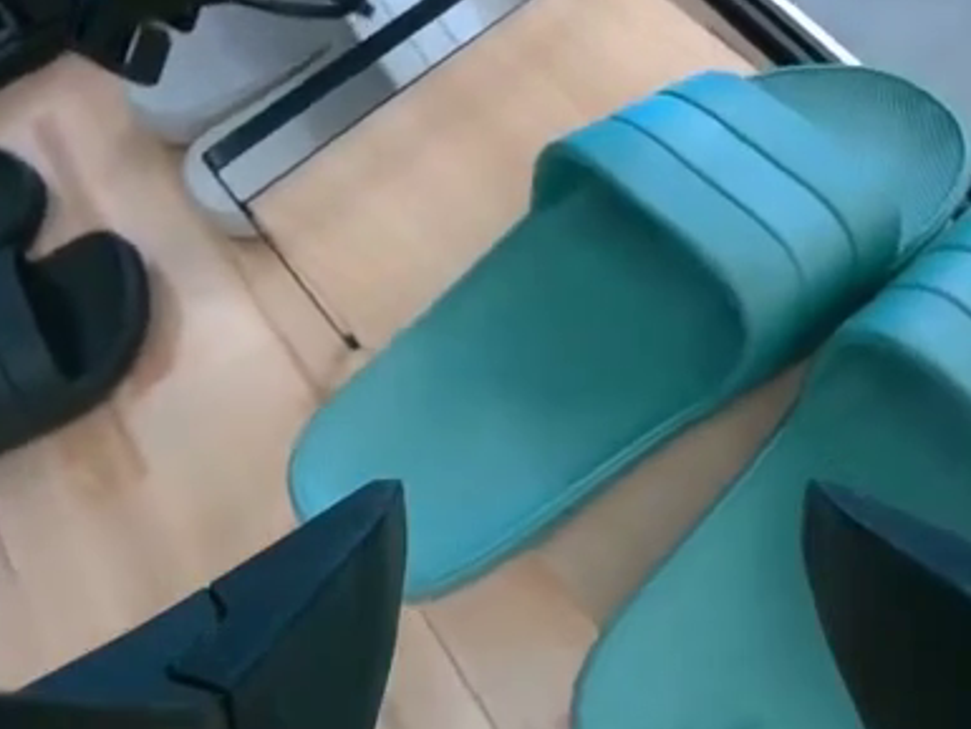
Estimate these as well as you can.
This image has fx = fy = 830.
<question>What's the distance from my viewpoint to the teal slide at column 735, row 205, in cm? Digits only.</question>
<answer>24.2</answer>
<question>how much do i slide the jaws over and up or down so they're lined up on the teal slide at column 735, row 205
Measure in cm. Digits only. Count left and down as positive.</question>
<answer>-4.4, -1.9</answer>
<question>Along the gripper's forward direction, how far do the fingertips have left to the black slide at column 11, row 331, in cm? Digits only.</question>
<answer>32.4</answer>
